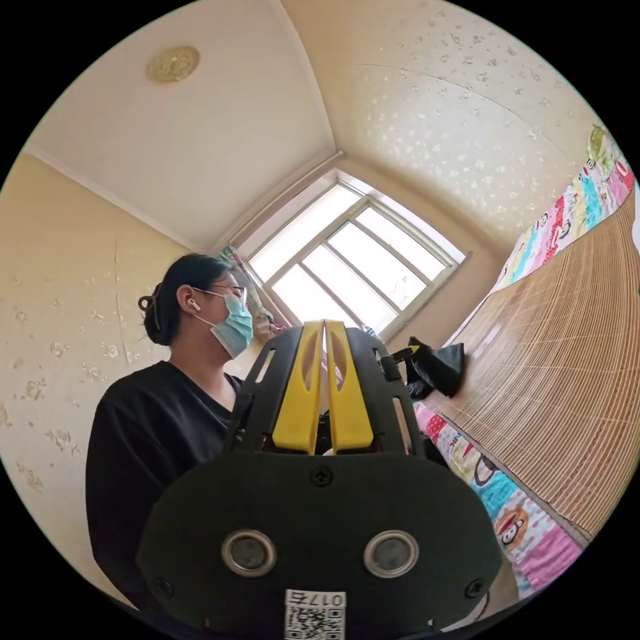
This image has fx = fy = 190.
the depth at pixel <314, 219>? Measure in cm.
In camera coordinates, pixel <314, 219> has a depth of 244.9 centimeters.
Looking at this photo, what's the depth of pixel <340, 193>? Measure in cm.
Seen from the camera, pixel <340, 193> lies at a depth of 243.6 centimeters.
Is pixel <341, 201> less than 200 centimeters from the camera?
no
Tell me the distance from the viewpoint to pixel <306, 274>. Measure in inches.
From the viewpoint of this photo, pixel <306, 274> is 89.9 inches away.
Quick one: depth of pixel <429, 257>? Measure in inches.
Pixel <429, 257> appears at a camera distance of 77.2 inches.
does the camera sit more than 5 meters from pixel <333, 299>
no
